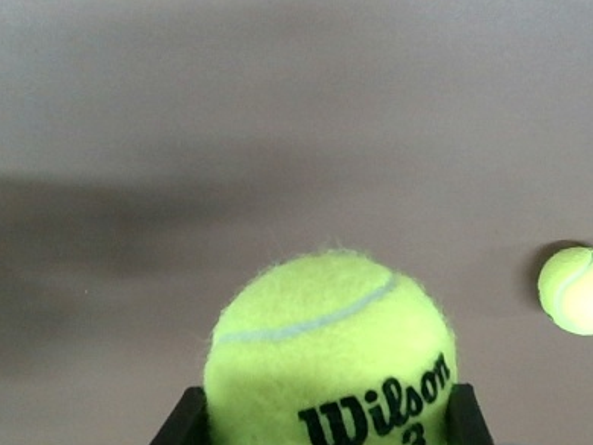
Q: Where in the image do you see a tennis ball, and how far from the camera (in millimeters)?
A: (330,391), 124 millimeters
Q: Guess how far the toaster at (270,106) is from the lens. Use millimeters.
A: I'd need a view that shows the toaster, and this one doesn't.
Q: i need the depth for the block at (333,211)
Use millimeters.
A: I don't see the block anywhere in the frame.
